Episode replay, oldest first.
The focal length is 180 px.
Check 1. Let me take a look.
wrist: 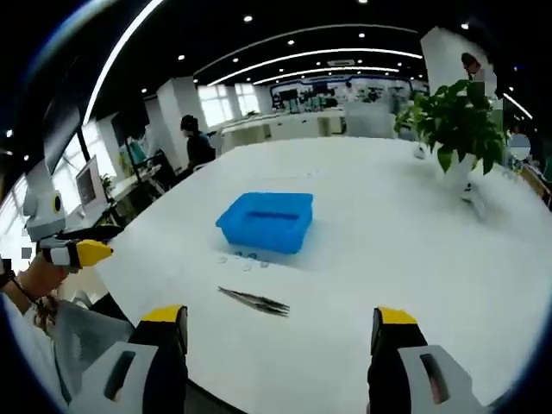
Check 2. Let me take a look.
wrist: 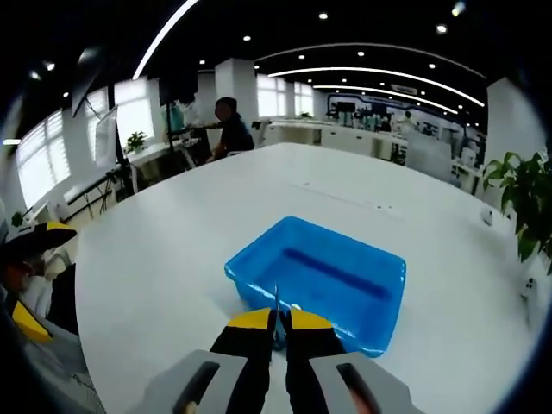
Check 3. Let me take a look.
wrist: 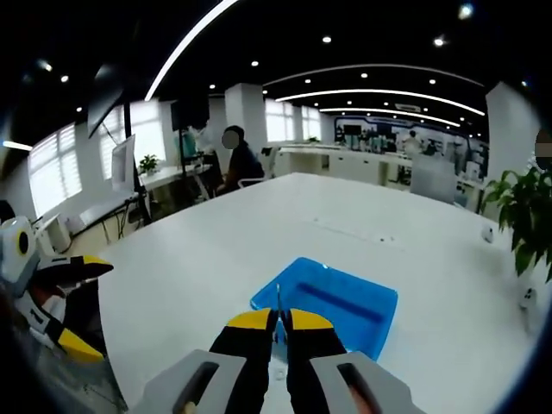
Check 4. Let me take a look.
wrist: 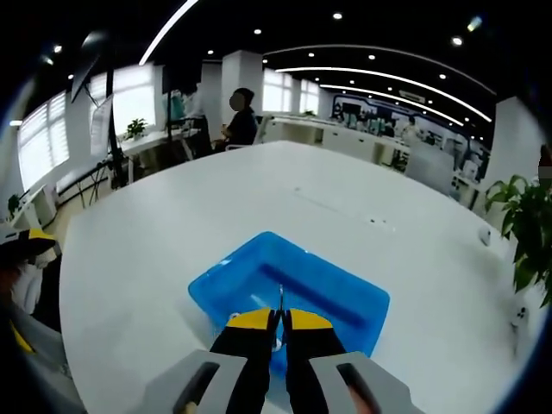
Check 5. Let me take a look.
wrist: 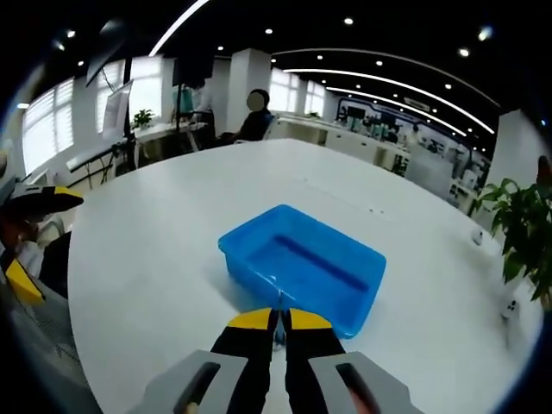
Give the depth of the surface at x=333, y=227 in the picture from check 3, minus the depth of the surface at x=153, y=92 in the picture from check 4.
-81.8 in
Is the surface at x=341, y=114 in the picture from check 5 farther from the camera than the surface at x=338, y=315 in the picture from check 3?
yes
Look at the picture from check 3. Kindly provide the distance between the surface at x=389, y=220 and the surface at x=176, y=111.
72.5 in
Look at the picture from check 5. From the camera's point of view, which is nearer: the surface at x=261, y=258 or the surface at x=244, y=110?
the surface at x=261, y=258
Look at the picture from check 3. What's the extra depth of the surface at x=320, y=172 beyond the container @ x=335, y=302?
134.0 in
